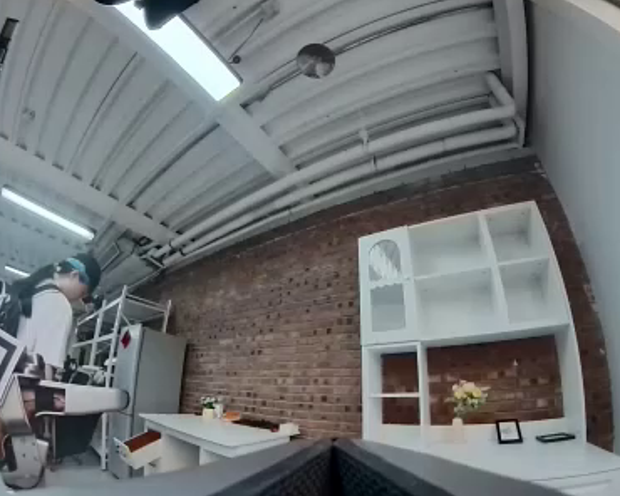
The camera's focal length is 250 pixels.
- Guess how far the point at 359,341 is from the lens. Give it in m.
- 1.49m.
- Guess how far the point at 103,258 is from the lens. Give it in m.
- 3.26m.
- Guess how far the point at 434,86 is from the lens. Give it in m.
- 1.59m.
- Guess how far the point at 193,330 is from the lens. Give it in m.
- 2.47m.
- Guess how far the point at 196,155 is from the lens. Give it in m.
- 2.23m.
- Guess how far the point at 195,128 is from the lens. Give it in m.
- 1.97m.
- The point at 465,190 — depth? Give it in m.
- 1.61m.
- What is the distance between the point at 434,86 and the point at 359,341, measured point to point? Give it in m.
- 1.83m.
